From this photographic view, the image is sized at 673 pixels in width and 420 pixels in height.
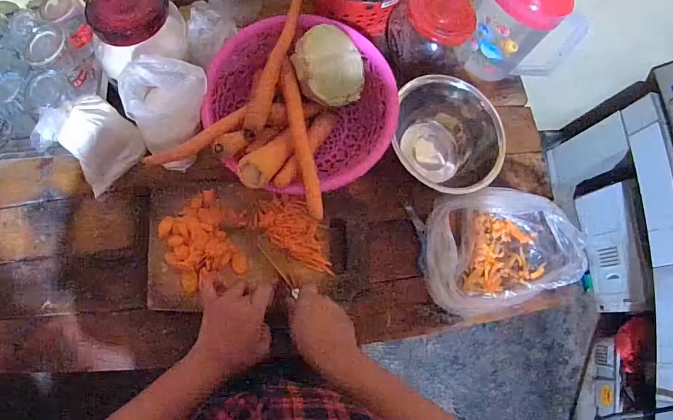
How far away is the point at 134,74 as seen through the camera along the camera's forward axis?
45.2cm

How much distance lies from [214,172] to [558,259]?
1.834ft

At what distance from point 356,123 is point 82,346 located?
1.716 feet

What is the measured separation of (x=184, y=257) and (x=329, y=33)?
0.35 meters

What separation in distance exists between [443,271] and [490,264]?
0.401 feet

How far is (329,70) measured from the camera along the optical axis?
1.872 feet

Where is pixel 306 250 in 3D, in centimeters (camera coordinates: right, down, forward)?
(-4.0, 5.5, 59.7)

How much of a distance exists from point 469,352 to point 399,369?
267 millimetres

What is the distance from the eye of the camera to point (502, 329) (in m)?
1.53

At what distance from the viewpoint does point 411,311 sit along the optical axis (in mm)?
626

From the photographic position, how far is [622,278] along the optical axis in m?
1.46

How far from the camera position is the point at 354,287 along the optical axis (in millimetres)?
614

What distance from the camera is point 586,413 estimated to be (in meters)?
1.53

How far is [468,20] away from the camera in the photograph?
592mm

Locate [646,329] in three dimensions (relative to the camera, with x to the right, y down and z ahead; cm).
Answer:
(116.9, 41.8, 133.0)

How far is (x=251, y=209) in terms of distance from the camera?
0.61 meters

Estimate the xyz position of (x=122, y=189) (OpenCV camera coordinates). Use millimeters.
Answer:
(-307, -32, 596)
